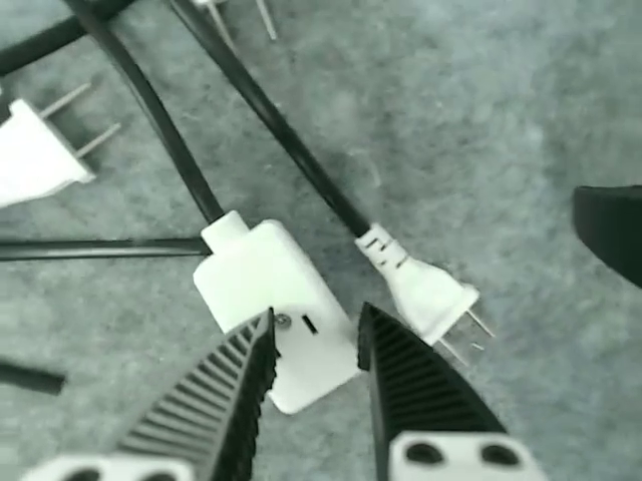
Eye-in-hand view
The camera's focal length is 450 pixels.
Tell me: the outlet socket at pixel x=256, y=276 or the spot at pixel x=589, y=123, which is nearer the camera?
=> the outlet socket at pixel x=256, y=276
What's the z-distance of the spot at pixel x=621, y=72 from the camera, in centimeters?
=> 15.4 cm
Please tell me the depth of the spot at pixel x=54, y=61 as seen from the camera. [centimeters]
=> 12.3 cm
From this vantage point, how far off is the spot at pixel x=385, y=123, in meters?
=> 0.141 m
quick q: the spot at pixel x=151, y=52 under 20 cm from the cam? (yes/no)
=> yes
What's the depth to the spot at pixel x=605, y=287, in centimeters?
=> 16.1 cm
